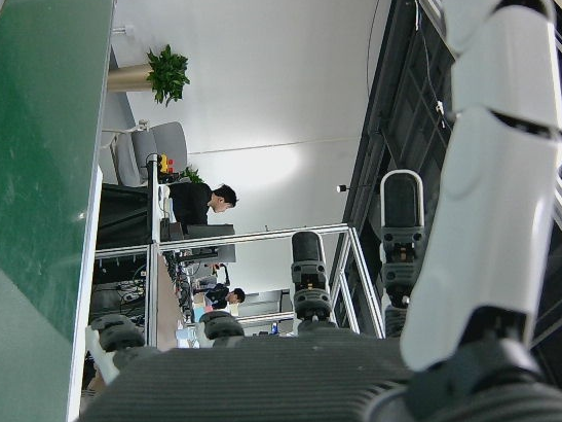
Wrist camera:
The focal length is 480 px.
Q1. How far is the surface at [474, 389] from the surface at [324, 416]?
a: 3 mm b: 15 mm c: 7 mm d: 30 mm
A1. d: 30 mm

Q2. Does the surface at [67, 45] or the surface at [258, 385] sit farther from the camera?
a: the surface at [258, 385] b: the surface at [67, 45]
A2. b: the surface at [67, 45]

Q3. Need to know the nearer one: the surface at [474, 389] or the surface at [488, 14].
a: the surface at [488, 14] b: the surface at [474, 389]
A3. b: the surface at [474, 389]

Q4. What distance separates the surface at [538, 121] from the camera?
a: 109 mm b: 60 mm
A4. a: 109 mm

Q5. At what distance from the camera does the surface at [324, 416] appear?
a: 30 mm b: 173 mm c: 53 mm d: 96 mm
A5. d: 96 mm

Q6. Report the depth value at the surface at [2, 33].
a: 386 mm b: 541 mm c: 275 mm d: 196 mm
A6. a: 386 mm

